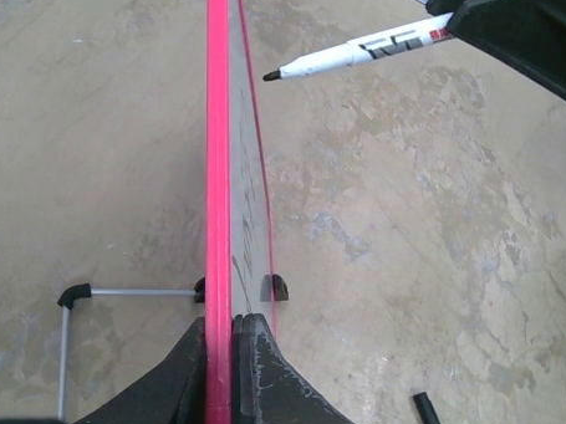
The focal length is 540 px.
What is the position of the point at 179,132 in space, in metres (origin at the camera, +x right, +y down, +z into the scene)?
(-0.094, -0.071, 0.481)

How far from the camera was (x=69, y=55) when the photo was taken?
484 mm

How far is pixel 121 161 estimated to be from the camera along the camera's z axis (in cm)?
45.1

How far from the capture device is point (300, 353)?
0.423 m

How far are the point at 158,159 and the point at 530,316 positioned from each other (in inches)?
14.62

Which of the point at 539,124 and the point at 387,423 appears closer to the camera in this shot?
the point at 387,423

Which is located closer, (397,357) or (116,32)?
(397,357)

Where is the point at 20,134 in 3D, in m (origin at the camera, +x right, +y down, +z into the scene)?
(-0.218, -0.064, 0.435)

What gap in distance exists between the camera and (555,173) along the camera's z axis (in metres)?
0.599

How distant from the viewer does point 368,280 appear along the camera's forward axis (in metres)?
0.471

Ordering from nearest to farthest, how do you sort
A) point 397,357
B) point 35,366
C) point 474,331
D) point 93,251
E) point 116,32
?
1. point 35,366
2. point 93,251
3. point 397,357
4. point 474,331
5. point 116,32

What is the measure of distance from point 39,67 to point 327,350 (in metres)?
0.350

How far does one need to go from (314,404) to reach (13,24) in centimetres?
51.1

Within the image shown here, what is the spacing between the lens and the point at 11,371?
356 mm

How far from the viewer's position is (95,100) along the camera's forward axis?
1.544ft

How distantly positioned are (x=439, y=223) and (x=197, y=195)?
0.769 feet

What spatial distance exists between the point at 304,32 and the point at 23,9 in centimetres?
27.9

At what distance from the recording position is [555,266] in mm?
541

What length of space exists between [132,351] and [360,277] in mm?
202

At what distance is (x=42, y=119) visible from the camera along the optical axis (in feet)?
1.468

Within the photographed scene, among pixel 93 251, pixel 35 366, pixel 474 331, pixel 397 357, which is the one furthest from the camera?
pixel 474 331

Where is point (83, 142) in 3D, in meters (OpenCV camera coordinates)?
(-0.170, -0.059, 0.449)

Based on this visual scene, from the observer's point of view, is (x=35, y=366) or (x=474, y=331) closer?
(x=35, y=366)
